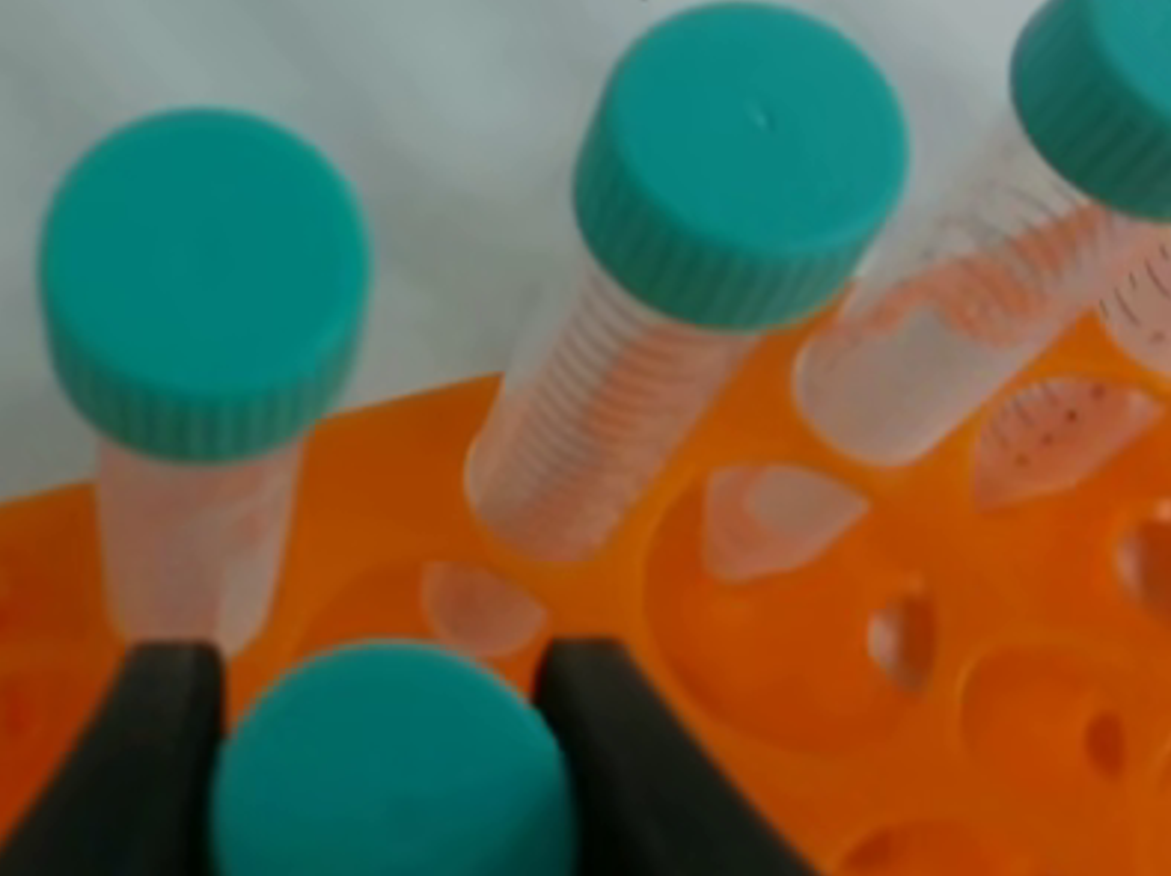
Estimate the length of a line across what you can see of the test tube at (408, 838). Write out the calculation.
True size ≈ 1.9 cm
Edge pixels: (209, 838), (575, 838)
Apparent size = 575 - 209 = 366 px
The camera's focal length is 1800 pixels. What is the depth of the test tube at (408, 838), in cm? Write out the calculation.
Depth = focal length · true size / apparent size = 1800 · 1.9 / 366 = 9.3 cm
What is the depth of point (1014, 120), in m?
0.15
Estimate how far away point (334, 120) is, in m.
0.26
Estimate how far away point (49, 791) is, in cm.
10.0
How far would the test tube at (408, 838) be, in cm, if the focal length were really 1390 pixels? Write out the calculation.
Depth = focal length · true size / apparent size = 1390 · 1.9 / 366 = 7.2 cm
